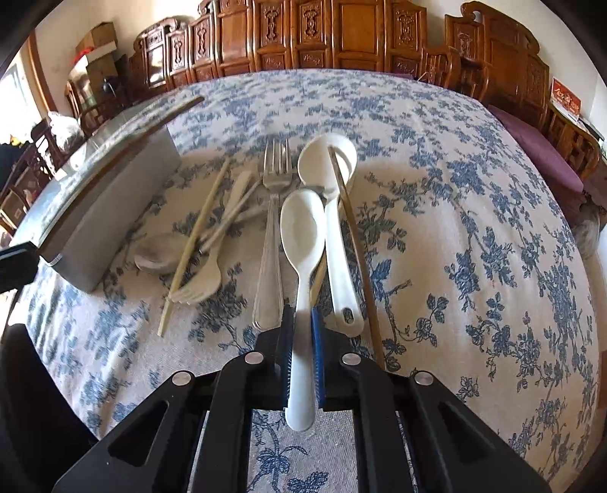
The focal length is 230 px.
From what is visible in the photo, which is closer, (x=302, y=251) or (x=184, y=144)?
(x=302, y=251)

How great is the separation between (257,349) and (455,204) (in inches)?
8.03

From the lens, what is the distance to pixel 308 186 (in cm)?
20.0

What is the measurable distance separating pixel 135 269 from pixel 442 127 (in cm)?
43.6

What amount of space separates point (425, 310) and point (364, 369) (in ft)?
0.274

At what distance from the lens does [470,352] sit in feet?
0.366

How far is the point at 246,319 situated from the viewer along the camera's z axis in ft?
0.460

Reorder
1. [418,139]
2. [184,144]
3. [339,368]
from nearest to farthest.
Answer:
[339,368], [418,139], [184,144]

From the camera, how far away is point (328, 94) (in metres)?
0.352

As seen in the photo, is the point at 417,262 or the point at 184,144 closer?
the point at 417,262

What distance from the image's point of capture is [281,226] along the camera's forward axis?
0.165 metres

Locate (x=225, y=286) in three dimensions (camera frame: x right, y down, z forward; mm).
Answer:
(-53, 21, 154)

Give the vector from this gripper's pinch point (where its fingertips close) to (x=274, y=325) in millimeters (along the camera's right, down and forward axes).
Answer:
(-18, 6, 8)

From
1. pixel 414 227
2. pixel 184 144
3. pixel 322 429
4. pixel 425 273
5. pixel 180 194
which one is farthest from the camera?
pixel 184 144

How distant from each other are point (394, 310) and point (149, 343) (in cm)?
16.8

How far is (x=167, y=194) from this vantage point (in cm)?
22.1

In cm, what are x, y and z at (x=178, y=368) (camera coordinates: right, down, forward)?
(-7.9, 7.2, 12.3)

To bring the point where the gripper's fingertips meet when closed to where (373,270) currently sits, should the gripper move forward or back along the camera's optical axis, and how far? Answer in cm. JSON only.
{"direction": "forward", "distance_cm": 2.3}

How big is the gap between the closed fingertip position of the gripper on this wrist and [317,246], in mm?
51

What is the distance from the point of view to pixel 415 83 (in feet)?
1.411

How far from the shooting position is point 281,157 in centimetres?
22.7

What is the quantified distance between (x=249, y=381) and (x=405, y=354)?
0.094 m

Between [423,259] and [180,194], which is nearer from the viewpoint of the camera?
[423,259]

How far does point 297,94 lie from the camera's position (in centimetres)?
36.1

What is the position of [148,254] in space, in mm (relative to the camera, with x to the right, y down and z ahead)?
(-132, -2, 169)

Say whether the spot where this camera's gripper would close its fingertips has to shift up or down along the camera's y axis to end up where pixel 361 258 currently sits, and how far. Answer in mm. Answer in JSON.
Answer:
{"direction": "up", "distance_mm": 35}

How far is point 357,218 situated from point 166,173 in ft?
0.729
